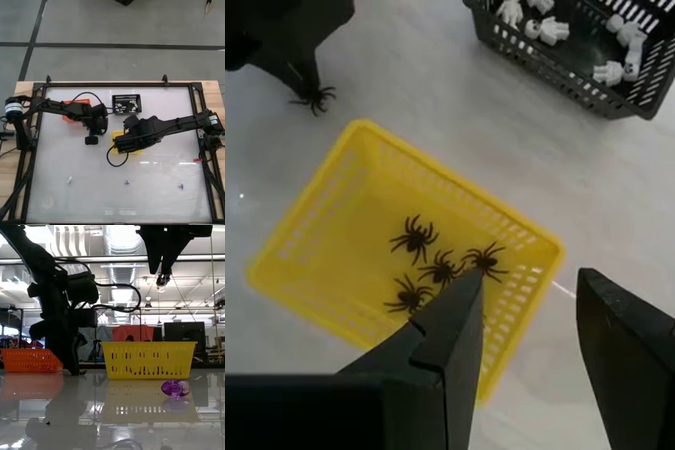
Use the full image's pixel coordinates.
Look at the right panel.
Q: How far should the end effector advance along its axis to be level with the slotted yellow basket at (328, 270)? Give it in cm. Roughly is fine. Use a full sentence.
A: Along the gripper's pointing direction, the slotted yellow basket at (328, 270) lies ahead of the fingertips by 15 centimeters.
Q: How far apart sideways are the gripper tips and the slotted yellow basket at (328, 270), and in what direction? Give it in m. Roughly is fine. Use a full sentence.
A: Seen from the wrist camera, the slotted yellow basket at (328, 270) is offset from the fingertips by 0.13 meters to the left.
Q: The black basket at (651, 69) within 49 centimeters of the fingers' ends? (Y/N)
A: Y
